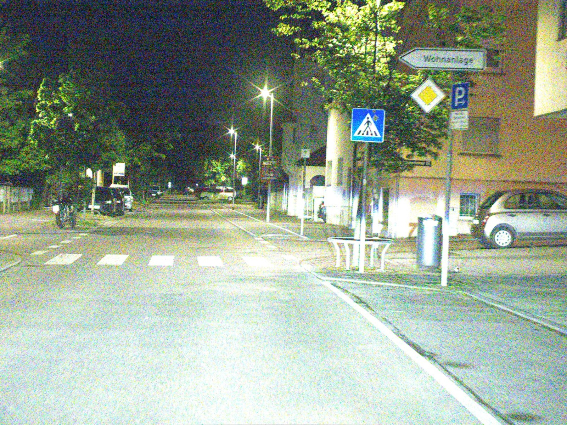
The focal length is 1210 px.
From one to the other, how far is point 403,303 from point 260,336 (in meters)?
4.48

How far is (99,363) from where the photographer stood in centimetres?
1052

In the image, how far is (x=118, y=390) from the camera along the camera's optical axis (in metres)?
9.31

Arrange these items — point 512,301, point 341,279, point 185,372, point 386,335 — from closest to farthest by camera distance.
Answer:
1. point 185,372
2. point 386,335
3. point 512,301
4. point 341,279

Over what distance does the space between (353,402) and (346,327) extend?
192 inches

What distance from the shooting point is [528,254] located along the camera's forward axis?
28234 mm

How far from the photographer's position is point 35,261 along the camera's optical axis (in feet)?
80.0

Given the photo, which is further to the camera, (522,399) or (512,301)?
(512,301)

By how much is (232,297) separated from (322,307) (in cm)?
177

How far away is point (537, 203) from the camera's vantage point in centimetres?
3167

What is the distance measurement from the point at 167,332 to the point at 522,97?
1114 inches

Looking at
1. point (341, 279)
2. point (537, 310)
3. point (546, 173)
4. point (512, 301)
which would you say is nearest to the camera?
point (537, 310)

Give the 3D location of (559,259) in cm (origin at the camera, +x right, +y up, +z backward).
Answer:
(610, -104, -2693)

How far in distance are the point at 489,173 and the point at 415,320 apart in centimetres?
2505

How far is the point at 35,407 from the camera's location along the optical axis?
8.38 m

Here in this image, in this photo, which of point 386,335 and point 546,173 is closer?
point 386,335

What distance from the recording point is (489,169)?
128ft

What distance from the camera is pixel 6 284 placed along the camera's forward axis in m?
18.2

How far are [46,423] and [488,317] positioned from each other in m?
8.53

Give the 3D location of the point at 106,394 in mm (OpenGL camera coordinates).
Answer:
(-1303, -1333, -8935)

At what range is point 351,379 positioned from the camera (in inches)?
390

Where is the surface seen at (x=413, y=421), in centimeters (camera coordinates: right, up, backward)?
(87, -138, -810)

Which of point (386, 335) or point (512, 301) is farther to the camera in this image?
point (512, 301)
